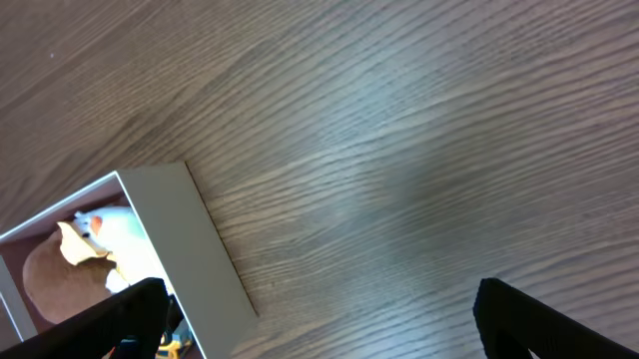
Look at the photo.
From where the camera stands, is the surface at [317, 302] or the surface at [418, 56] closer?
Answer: The surface at [418, 56].
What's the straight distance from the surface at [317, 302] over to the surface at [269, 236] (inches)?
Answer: 3.3 inches.
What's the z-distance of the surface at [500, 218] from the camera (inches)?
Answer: 11.2 inches.
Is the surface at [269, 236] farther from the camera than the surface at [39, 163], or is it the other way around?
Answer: The surface at [39, 163].
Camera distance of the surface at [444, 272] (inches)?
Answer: 11.9 inches.
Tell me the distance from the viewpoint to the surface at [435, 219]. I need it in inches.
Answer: 11.8 inches.
